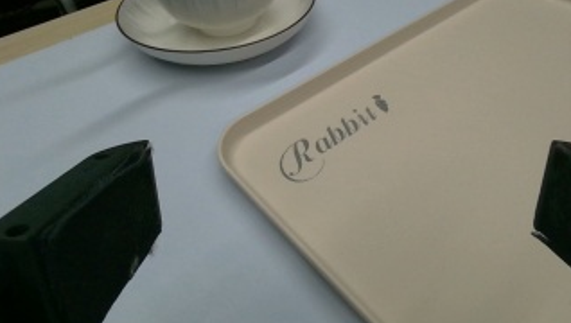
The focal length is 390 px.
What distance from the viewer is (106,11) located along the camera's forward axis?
470 millimetres

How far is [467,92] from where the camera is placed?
0.28 meters

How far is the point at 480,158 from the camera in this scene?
0.795 feet

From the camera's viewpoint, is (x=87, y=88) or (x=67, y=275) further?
(x=87, y=88)

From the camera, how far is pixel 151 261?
0.729 feet

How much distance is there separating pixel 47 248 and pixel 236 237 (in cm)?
16.7

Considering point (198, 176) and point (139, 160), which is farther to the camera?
point (198, 176)

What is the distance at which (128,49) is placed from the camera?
1.216 feet

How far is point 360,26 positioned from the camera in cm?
36.2

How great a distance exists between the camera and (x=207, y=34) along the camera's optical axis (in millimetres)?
359

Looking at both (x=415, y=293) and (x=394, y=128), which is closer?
(x=415, y=293)

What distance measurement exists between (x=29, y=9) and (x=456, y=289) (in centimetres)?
203.8

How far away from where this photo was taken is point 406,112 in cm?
27.6

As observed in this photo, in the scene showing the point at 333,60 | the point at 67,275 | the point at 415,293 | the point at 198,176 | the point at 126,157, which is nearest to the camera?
the point at 67,275

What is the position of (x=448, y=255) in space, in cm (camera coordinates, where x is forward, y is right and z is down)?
(20.2, 8.7, 5.1)

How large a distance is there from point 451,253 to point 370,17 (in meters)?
0.25

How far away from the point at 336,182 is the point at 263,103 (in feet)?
0.27

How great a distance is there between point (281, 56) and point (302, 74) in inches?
1.28

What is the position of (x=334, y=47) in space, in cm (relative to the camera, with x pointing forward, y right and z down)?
(34.2, 4.5, -10.2)

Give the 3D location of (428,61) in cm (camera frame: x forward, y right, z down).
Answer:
(31.2, 11.9, -8.3)

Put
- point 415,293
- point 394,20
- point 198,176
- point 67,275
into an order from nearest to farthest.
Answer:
point 67,275, point 415,293, point 198,176, point 394,20

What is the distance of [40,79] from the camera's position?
1.154ft

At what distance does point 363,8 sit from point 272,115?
18.2 centimetres
